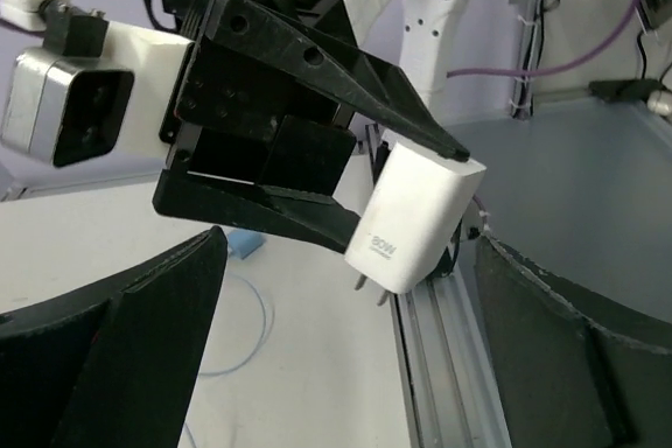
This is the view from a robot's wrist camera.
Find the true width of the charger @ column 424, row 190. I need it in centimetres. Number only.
3.6
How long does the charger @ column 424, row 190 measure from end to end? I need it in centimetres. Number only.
5.7
